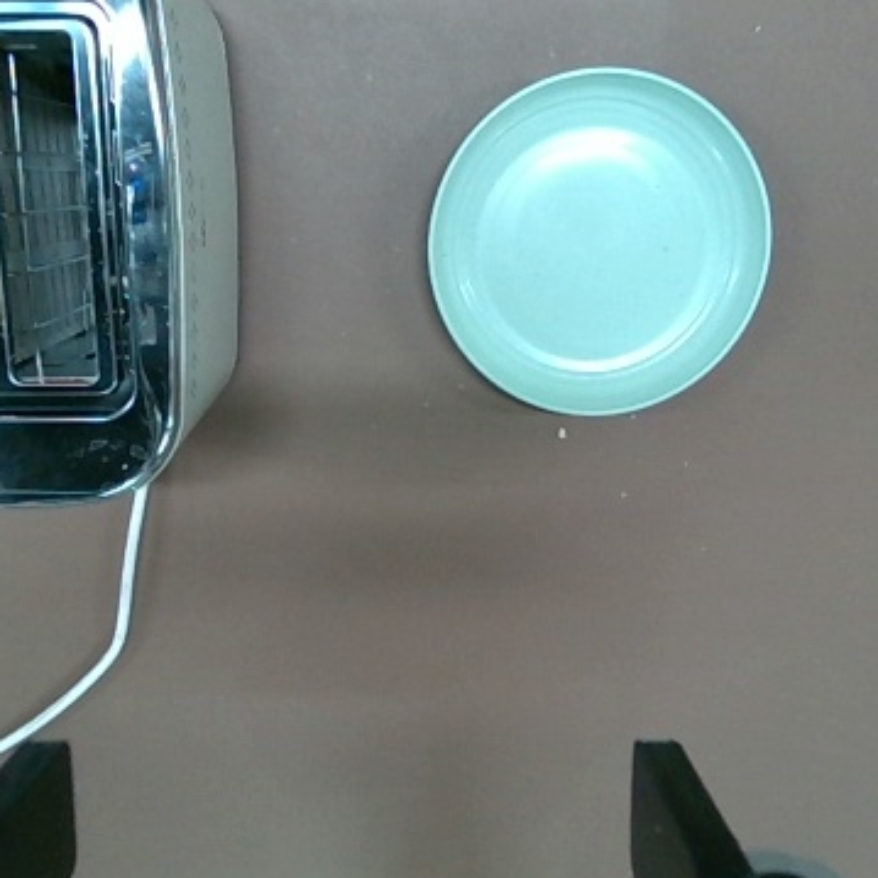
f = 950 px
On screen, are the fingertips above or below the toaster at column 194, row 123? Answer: below
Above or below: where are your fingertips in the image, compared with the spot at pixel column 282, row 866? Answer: above
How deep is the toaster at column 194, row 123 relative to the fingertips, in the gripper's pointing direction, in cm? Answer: 27.1
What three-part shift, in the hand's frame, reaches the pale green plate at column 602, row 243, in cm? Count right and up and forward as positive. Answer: (+12.0, +12.1, +41.1)
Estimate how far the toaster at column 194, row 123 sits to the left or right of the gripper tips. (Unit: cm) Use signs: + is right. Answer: -8.9
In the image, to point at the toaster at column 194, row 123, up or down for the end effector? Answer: up
